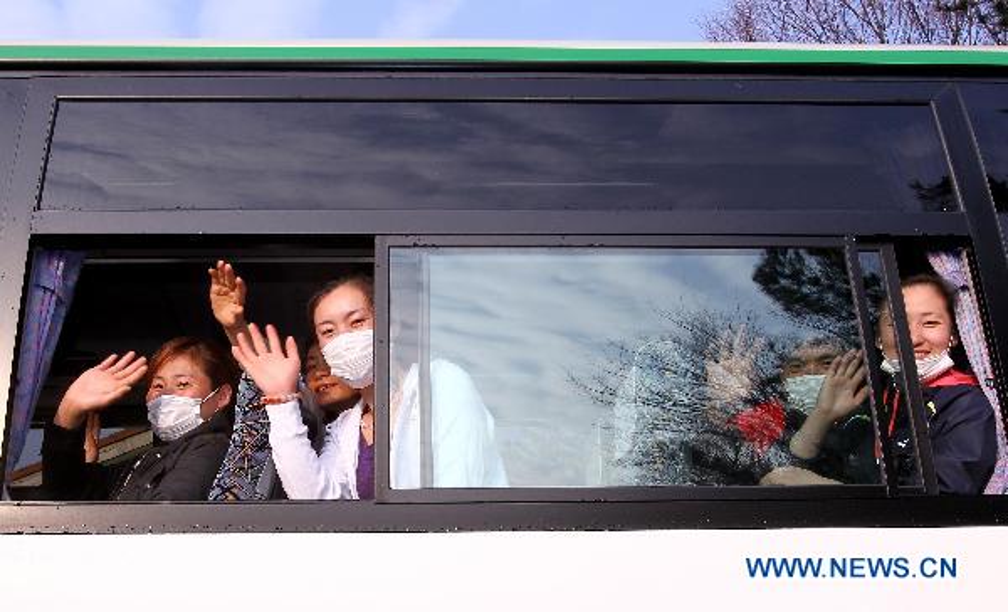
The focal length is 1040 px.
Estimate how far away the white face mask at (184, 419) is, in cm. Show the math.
Edges: (154, 433), (214, 392)
True size ≈ 28.5 cm
Size in the image = √((214 − 154)² + (433 − 392)²) = 73 px
Depth = focal length × true size ÷ size in the image = 1040 × 28.5 ÷ 73 = 406.0 cm
